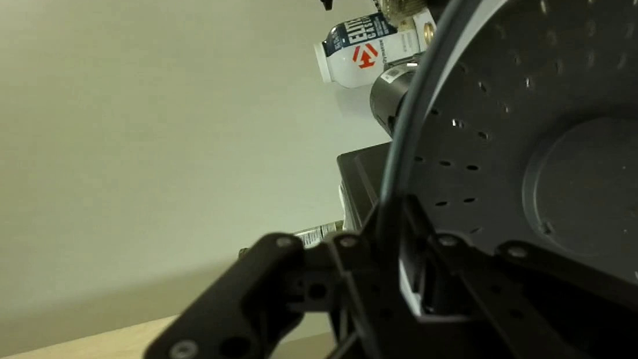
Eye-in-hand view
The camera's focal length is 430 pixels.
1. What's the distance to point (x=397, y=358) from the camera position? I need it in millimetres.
Roughly 74 millimetres from the viewpoint.
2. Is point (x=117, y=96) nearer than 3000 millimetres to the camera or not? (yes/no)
Yes.
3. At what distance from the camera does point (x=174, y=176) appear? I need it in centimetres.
I'd estimate 121.6 centimetres.
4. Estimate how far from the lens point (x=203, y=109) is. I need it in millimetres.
Close to 1291 millimetres.
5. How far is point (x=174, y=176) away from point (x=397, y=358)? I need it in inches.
Looks like 48.0 inches.
